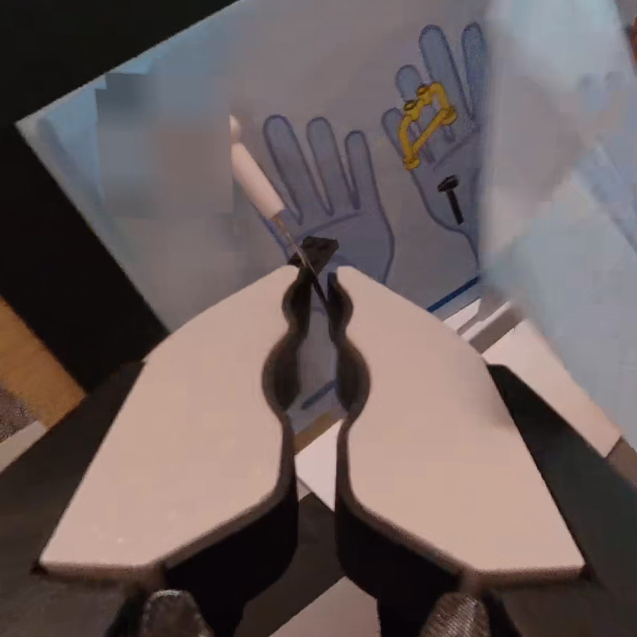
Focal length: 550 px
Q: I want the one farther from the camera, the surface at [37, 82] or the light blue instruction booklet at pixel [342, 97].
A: The light blue instruction booklet at pixel [342, 97].
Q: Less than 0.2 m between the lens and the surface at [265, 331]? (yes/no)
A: Yes.
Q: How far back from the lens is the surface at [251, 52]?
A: Approximately 0.121 m.
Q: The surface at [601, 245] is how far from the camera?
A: Approximately 0.101 m.
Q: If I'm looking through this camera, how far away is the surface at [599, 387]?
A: Approximately 0.091 m.
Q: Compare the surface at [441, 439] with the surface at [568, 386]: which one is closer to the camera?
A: The surface at [441, 439].
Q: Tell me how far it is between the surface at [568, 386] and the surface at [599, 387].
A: Approximately 0.271 m.
